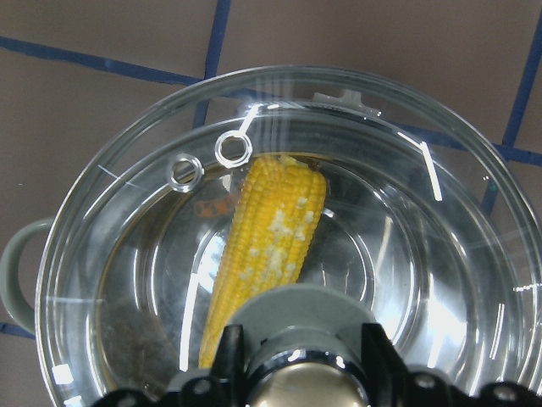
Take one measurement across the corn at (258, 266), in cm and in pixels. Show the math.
True size ~ 4.9 cm
Opposite edges: (223, 254), (296, 279)
Size in pixels = sqrt((296 - 223)**2 + (279 - 254)**2) = 77 px
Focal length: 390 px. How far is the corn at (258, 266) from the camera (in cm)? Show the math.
Depth = focal length * true size / size in pixels = 390 * 4.9 / 77 = 24.8 cm
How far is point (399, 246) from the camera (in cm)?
27.2
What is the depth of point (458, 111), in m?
0.31
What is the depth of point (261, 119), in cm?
20.7
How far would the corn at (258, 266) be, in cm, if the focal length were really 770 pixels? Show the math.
Depth = focal length * true size / size in pixels = 770 * 4.9 / 77 = 49.0 cm
